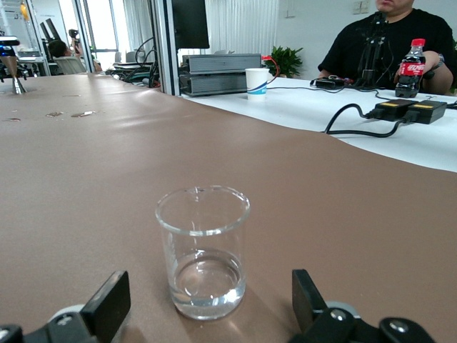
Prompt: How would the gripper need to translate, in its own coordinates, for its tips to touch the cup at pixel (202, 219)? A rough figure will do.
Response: left by 0 inches, then up by 1 inch, then forward by 1 inch

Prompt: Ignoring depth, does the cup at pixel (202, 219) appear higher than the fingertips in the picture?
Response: yes

